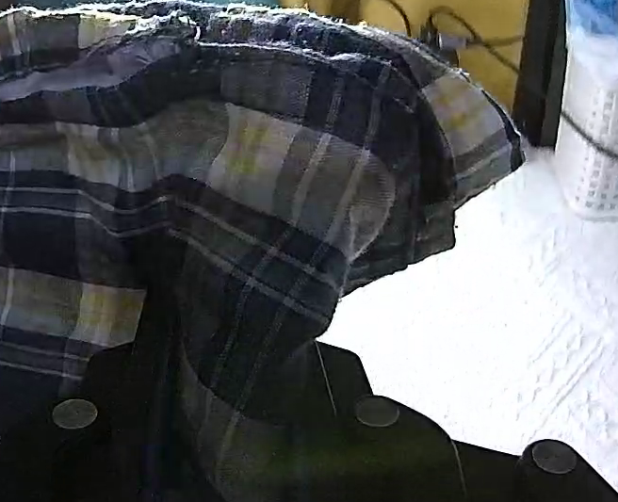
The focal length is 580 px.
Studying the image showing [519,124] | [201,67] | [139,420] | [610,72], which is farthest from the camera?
[519,124]

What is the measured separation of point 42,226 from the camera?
4.62 inches

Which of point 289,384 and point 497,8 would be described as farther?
point 497,8

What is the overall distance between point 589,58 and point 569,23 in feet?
0.10

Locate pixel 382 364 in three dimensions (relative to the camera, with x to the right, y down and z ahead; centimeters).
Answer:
(4.3, 6.6, 33.2)

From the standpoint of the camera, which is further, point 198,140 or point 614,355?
point 614,355

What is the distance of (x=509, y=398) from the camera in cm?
30.7

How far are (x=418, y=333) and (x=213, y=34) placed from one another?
27.3 cm

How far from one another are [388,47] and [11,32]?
0.276 feet

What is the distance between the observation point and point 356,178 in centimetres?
9.8

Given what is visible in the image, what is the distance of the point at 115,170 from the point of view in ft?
0.37

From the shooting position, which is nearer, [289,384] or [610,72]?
[289,384]

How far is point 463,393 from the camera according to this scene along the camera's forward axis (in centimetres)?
31.3

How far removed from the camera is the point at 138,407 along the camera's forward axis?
0.09 meters

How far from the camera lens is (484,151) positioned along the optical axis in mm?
106

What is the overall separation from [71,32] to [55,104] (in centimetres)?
1.6

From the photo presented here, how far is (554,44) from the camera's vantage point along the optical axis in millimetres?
440

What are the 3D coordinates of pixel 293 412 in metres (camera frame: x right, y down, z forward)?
(-0.002, 0.027, 0.093)

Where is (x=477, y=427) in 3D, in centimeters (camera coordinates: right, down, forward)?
(9.1, 9.6, 29.4)

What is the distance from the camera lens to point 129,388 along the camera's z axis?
8.9cm

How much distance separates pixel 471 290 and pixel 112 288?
29.9 centimetres

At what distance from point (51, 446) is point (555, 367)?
1.019ft

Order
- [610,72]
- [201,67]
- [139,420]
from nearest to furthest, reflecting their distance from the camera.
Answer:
[139,420]
[201,67]
[610,72]
